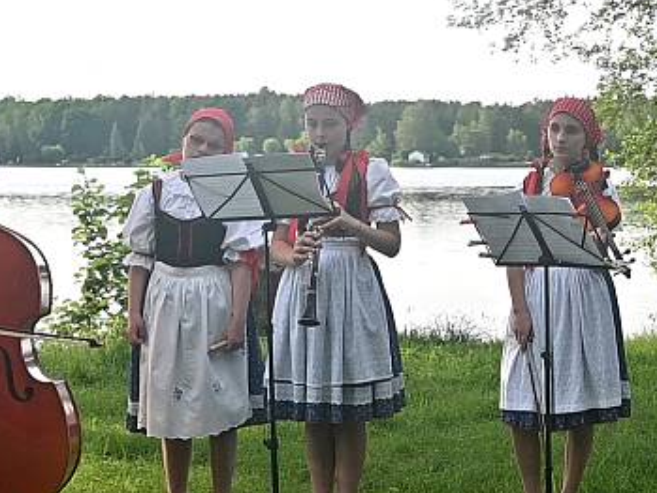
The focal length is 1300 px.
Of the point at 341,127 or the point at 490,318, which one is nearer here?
the point at 341,127

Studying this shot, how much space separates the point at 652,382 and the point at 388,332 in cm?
386

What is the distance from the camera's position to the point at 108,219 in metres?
10.8

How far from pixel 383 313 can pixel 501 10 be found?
13787mm

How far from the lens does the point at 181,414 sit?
5.26 metres

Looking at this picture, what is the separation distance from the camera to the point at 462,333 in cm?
1122

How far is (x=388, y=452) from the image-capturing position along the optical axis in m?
6.69

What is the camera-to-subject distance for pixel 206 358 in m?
5.29

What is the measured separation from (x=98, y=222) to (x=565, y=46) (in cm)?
894

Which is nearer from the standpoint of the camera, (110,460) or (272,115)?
(110,460)

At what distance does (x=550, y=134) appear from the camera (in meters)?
4.85

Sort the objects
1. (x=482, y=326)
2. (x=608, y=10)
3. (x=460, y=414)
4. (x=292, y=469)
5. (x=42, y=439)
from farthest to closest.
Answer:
(x=608, y=10) > (x=482, y=326) > (x=460, y=414) > (x=292, y=469) > (x=42, y=439)

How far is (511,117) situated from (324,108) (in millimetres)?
9101

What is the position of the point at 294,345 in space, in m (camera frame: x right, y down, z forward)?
(-0.12, 0.37, 4.91)

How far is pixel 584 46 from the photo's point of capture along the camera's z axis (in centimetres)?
1752

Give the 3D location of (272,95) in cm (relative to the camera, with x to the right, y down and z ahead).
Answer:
(-46, -127, 1103)

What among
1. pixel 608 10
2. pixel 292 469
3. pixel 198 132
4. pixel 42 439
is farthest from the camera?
pixel 608 10

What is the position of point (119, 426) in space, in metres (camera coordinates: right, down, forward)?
(-1.15, 1.00, 7.42)

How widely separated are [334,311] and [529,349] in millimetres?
742

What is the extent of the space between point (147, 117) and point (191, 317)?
24.3 ft

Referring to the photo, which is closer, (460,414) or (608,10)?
(460,414)

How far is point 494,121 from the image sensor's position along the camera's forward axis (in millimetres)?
16248

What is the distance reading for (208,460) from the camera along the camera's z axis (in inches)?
261
